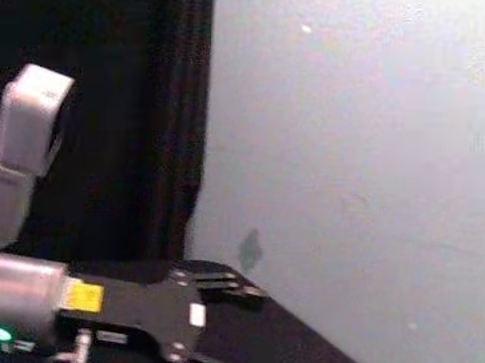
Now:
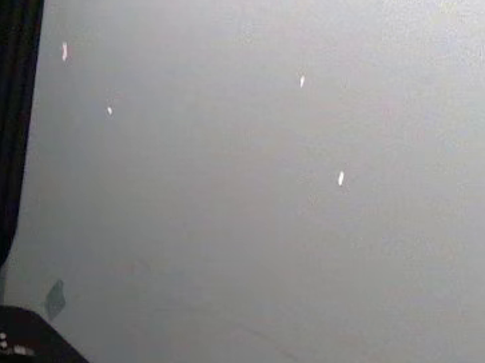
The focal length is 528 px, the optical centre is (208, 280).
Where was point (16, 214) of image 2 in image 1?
[201, 165]
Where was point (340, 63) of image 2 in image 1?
out of view
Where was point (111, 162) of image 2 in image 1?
[311, 87]
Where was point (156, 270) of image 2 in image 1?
[378, 203]
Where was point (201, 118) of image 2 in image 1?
[435, 5]
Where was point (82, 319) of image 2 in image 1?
[283, 269]
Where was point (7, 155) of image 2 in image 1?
[190, 103]
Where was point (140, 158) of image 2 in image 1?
[350, 74]
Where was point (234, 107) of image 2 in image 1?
out of view
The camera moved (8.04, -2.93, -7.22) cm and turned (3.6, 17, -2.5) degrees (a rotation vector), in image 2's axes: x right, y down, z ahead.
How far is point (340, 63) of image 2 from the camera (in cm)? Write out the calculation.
In image 1: out of view, so can't triangulate
Estimated depth: about 49.8 cm
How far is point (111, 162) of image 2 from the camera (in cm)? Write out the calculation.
In image 1: (311, 87)
Lens distortion: small
Corrected for the turn = (311, 87) rotated by (-3.6, -17, 2.5) degrees = (160, 128)
Disparity in x = 160 - 111 = 49 px
Pixels from centre = 160 - 208 = -48 px
Depth = (focal length * move right - pixels from centre * move ahead) / disparity = (528 * 8.04 - (-48) * (-7.22)) / 49 = (4245.12 - 346.56) / 49 = 3898.56 / 49 = 79.6 cm
